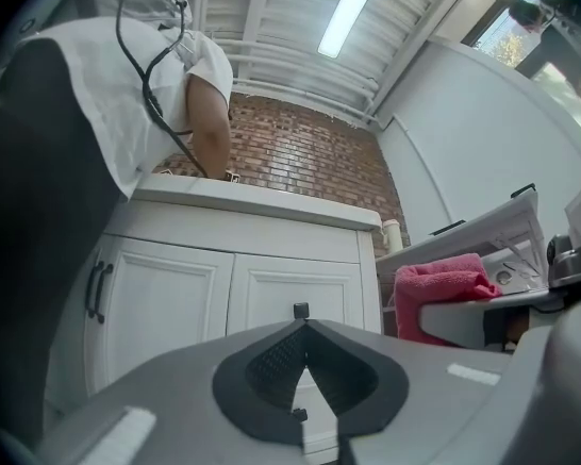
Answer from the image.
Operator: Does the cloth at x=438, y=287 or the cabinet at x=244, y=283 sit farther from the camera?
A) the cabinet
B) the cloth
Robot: A) the cabinet
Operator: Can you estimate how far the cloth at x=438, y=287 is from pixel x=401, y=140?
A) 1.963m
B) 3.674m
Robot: A) 1.963m
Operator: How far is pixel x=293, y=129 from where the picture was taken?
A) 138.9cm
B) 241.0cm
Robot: A) 138.9cm
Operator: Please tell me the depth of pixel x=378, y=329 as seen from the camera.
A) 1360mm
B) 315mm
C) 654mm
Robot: B) 315mm
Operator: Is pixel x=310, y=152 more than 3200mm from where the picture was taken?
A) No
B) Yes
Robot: A) No
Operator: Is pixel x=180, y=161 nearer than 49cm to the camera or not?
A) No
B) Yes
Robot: A) No
